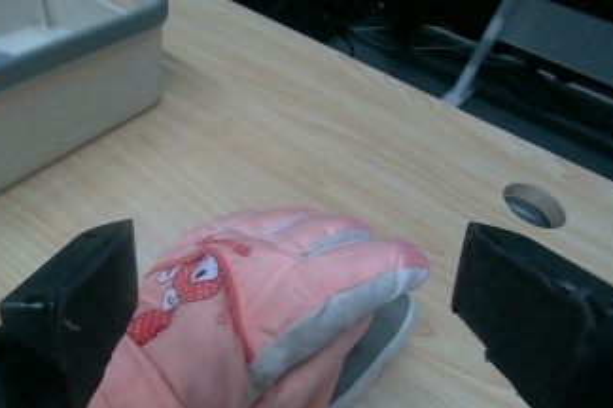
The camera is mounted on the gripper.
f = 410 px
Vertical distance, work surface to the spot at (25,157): 1.9 centimeters
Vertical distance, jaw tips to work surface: 13.1 centimeters
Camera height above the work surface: 22.1 centimeters
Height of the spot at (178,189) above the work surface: 0.0 centimeters
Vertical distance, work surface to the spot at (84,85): 5.2 centimeters
